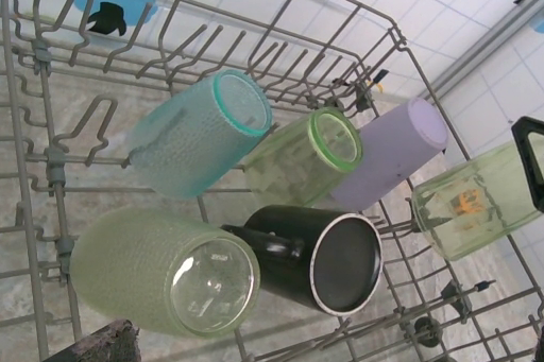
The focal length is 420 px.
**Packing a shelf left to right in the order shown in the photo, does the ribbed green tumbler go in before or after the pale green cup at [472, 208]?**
before

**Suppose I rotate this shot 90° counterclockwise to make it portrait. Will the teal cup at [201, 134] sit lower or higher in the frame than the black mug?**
lower

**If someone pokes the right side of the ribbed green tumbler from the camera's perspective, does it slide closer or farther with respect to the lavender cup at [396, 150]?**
farther

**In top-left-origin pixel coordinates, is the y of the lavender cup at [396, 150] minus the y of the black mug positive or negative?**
negative

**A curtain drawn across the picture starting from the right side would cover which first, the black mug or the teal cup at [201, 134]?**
the black mug

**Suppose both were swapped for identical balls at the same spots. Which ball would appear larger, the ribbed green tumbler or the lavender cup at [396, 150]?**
the ribbed green tumbler

